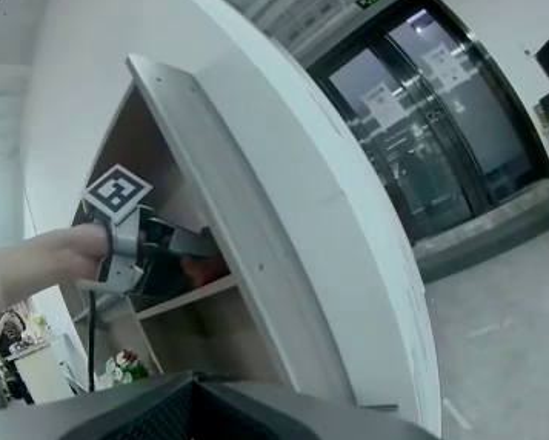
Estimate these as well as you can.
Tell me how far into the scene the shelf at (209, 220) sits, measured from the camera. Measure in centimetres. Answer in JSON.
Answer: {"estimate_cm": 22.3}
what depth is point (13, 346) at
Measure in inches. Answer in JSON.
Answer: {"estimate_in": 39.8}
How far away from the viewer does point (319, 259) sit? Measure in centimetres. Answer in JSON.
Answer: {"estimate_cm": 31.8}
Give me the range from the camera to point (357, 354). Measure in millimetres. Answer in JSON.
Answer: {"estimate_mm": 304}
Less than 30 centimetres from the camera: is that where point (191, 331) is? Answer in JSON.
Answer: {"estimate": false}
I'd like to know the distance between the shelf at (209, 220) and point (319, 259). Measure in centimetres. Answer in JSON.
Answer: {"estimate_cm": 16.4}
